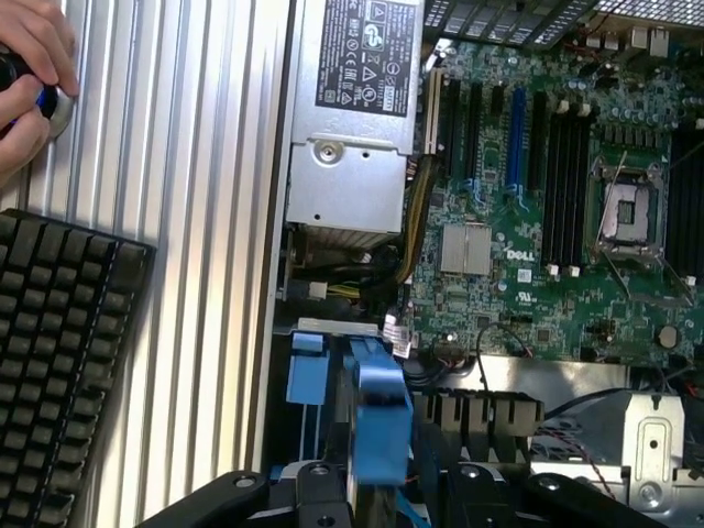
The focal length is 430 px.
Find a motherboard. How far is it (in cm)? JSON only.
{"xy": [565, 231], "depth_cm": 38.8}
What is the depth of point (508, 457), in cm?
30.2
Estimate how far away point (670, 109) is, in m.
0.40
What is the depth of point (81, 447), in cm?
34.0
